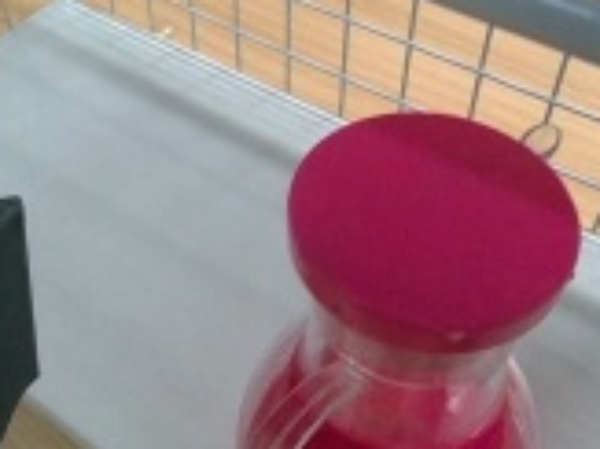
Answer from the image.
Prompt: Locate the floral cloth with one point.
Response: Floral cloth not visible

Prompt: What's the camera's distance to the jug @ column 395, row 380, in inches?
Response: 4.9

